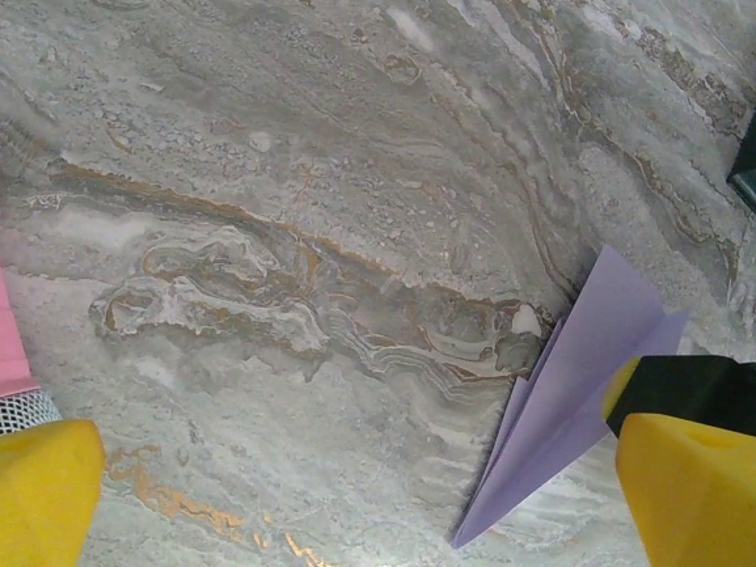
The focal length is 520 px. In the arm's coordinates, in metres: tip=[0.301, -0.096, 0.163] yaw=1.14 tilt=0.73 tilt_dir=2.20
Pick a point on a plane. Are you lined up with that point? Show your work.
Plane: pixel (566, 397)
Going straight down, the gripper lands at: (223, 385)
Error right in the picture ≈ 0.196 m
Error up in the picture ≈ -0.013 m
Picture right, in the arm's axes = (cos(yaw), sin(yaw)) = (cos(1.14), sin(1.14)) = (0.418, 0.909)
Picture up, in the arm's axes = (-sin(yaw), cos(yaw)) = (-0.909, 0.418)
Move = error right × picture right + error up × picture up = 0.196 × (0.418, 0.909) + (-0.013) × (-0.909, 0.418) = (0.094, 0.173) m
Goal = tip + move = (0.301, -0.096) + (0.094, 0.173) = (0.395, 0.077) m
Distance to move = √(0.094² + 0.173²) = 0.197 m
Lined up (within 0.02 m)? 0.197 ≥ 0.02, so no
